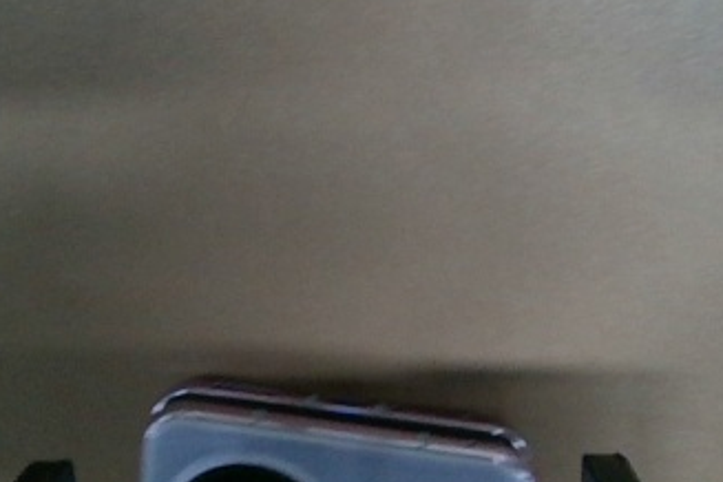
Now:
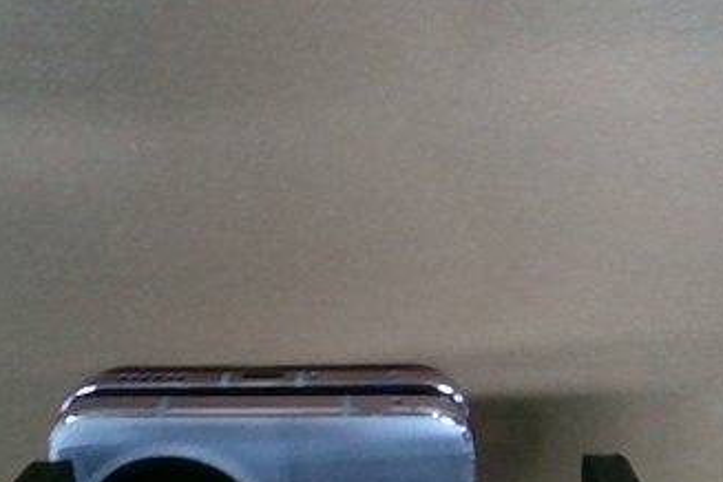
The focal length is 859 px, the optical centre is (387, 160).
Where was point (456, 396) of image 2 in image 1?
[519, 442]
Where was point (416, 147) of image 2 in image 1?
[501, 204]
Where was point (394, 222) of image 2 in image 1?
[473, 270]
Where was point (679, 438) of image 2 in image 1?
out of view
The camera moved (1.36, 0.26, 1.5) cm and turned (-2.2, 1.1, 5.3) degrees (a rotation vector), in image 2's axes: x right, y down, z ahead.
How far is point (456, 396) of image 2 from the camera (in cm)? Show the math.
Same point in image 1: (519, 442)
Lens distortion: small
Corrected for the turn = (519, 442) rotated by (2.2, -1.1, -5.3) degrees = (524, 393)
Parallax in x = 524 − 456 = 68 px
Pixels from centre = 524 − 387 = 137 px
Depth = (focal length × move right − pixels from centre × move ahead) ÷ parallax = (859 × 1.36 − 137 × 1.5) ÷ 68 = (1168.24 − 205.5) ÷ 68 = 962.74 ÷ 68 = 14.2 cm
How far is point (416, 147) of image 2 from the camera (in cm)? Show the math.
Same point in image 1: (501, 204)
Lens distortion: small
Corrected for the turn = (501, 204) rotated by (2.2, -1.1, -5.3) degrees = (486, 161)
Parallax in x = 486 − 416 = 70 px
Pixels from centre = 486 − 387 = 99 px
Depth = (focal length × move right − pixels from centre × move ahead) ÷ parallax = (859 × 1.36 − 99 × 1.5) ÷ 70 = (1168.24 − 148.5) ÷ 70 = 1019.74 ÷ 70 = 14.6 cm
